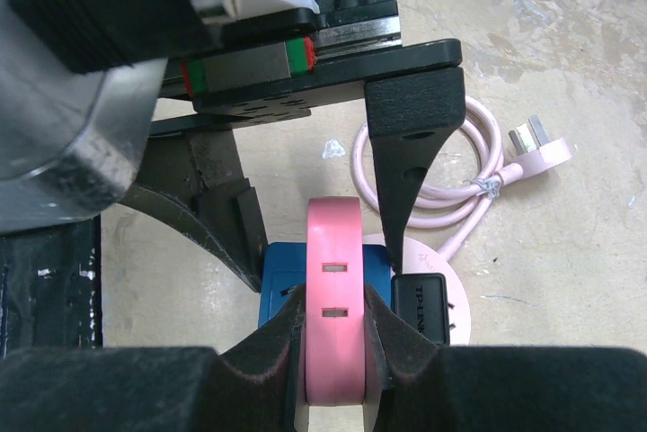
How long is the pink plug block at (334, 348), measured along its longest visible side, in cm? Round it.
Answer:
6 centimeters
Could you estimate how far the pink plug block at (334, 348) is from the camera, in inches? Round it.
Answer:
4 inches
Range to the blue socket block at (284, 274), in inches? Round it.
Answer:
7 inches
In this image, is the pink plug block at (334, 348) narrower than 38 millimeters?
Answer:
yes
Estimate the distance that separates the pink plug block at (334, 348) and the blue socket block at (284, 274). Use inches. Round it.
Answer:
3 inches
